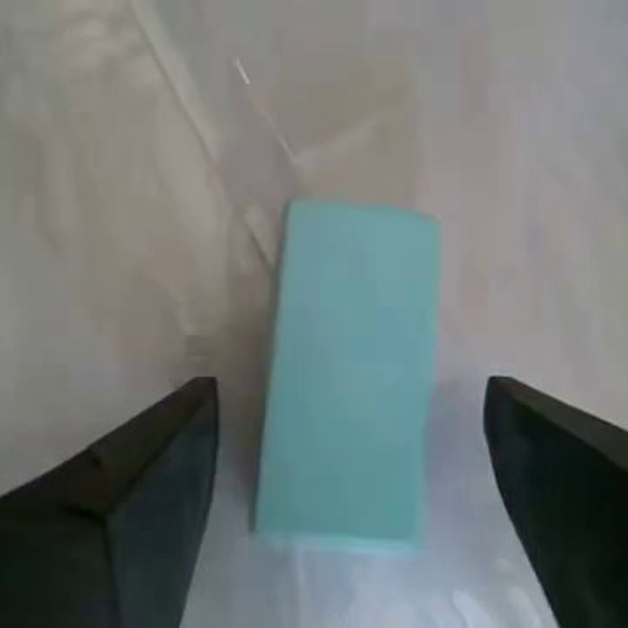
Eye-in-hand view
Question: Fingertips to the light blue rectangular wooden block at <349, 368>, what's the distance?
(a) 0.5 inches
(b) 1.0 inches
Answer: a

